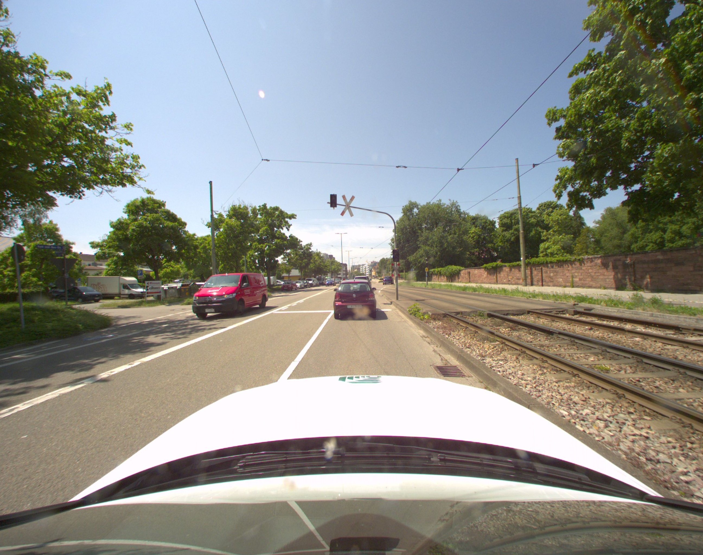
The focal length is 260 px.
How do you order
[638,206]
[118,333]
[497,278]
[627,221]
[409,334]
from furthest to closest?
1. [497,278]
2. [627,221]
3. [638,206]
4. [118,333]
5. [409,334]

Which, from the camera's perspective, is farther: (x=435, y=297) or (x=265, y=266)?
(x=265, y=266)

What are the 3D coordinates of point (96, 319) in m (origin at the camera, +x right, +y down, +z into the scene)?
(-10.80, 1.77, 10.92)

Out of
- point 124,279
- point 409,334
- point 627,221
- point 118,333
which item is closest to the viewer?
point 409,334

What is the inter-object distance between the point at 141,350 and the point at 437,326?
7.50 m

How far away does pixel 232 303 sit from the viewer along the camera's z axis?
1153 cm

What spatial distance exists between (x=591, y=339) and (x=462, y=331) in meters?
2.66

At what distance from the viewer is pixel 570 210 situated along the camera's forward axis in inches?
623

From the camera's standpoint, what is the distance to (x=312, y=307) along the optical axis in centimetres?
1397

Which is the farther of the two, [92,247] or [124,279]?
[124,279]

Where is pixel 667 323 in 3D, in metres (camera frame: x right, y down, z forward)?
(7.78, 1.18, 6.58)

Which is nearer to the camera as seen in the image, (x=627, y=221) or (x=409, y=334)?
(x=409, y=334)

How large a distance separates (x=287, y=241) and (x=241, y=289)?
29.0 m

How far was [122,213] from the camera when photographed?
25.4m

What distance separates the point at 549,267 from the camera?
20.0m

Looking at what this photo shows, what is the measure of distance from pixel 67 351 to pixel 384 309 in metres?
10.4

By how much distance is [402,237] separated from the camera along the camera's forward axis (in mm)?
57787

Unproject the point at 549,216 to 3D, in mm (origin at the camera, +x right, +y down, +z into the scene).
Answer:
(53446, -16122, 72846)

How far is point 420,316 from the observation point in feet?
29.2

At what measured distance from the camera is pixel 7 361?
579cm

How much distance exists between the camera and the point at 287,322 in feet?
30.4

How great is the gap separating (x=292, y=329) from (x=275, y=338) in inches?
42.4

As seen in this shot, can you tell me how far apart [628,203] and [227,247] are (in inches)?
1099
